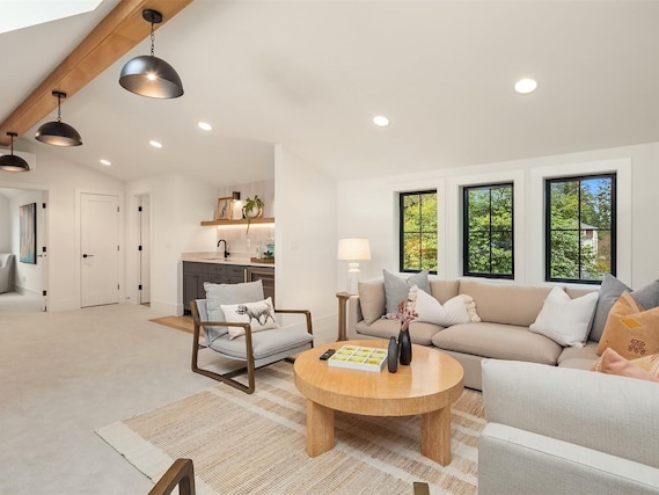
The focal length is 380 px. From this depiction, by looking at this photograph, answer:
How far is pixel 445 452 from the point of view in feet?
6.83

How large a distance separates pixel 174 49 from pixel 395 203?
2.96m

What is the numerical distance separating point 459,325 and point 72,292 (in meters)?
6.76

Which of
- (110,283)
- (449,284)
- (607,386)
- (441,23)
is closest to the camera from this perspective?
(607,386)

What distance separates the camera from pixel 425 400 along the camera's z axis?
6.52 feet

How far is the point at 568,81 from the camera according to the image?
9.07ft

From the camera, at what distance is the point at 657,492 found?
34.9 inches

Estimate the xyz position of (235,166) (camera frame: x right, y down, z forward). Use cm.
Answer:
(-144, -124, 579)

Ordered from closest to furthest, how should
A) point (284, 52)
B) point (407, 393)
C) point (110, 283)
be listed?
1. point (407, 393)
2. point (284, 52)
3. point (110, 283)

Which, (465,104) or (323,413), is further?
(465,104)

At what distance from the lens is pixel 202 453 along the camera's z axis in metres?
2.20

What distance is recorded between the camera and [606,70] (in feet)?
8.58

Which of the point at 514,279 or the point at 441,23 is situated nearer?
the point at 441,23

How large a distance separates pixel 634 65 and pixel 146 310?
7236 millimetres

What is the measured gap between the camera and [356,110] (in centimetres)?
361

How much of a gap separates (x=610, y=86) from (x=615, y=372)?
8.04 ft

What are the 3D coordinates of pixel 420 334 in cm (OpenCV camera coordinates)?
(82, 78, 339)

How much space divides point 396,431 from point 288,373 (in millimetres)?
1337

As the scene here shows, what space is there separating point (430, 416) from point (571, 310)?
5.30ft

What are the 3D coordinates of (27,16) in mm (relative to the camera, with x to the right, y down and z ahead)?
(-2008, -1531, 2523)

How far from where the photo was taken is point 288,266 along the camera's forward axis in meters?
4.70

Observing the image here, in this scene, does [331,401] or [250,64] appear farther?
[250,64]

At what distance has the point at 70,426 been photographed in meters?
2.56
